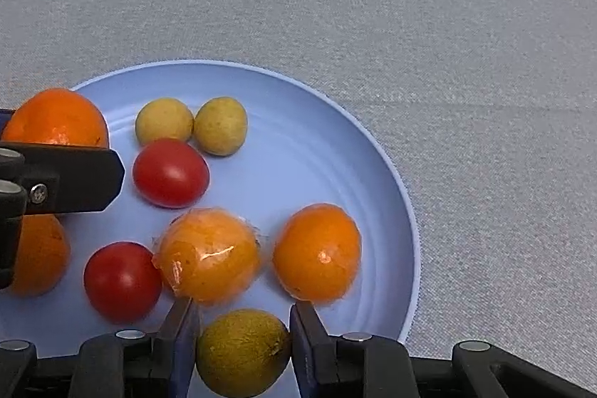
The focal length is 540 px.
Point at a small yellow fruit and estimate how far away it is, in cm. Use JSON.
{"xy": [220, 123], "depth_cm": 24.6}
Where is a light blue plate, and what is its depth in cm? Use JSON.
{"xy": [307, 152], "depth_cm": 25.1}
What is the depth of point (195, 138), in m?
0.254
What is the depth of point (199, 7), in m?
0.331
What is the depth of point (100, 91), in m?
0.263
